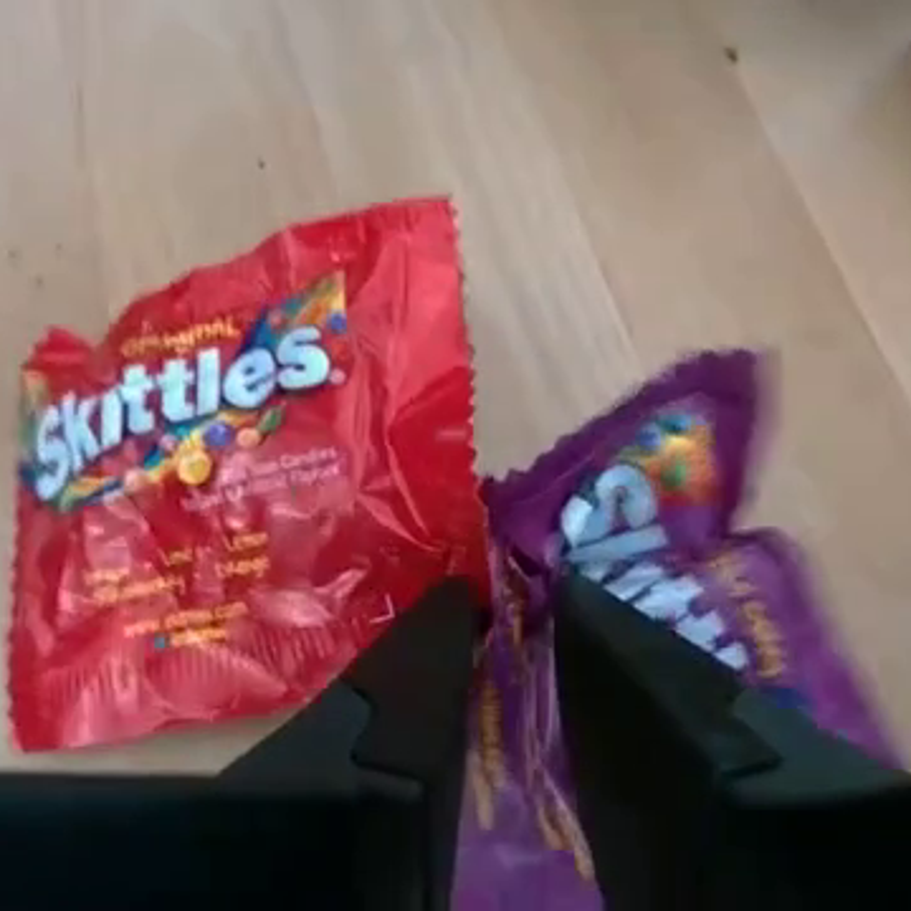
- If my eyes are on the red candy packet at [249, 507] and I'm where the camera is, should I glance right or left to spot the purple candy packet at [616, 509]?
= right
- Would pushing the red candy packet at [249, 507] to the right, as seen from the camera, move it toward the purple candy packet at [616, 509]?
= yes
